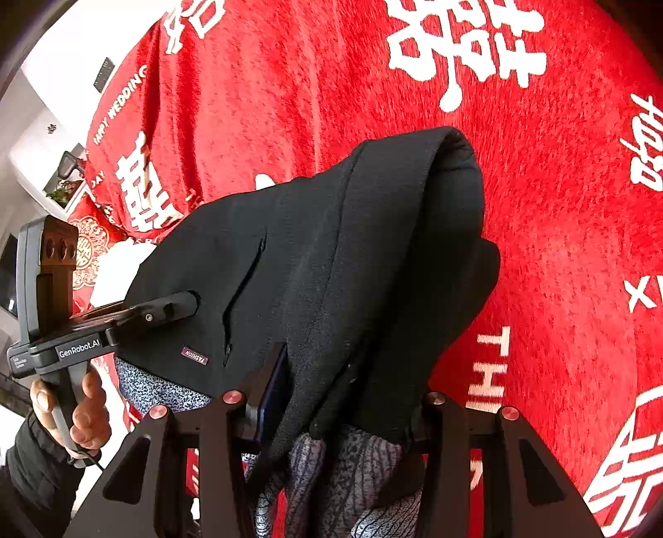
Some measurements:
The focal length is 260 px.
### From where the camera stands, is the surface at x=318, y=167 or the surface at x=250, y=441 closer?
surface at x=250, y=441

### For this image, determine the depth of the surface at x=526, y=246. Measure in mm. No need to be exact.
238

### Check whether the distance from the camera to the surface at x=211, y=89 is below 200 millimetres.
no

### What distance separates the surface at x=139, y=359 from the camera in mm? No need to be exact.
144

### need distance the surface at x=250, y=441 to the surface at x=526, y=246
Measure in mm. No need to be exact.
320

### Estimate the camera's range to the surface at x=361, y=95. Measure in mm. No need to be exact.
236

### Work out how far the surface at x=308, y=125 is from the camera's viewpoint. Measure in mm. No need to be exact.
282

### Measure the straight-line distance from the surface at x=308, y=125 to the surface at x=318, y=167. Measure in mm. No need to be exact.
60

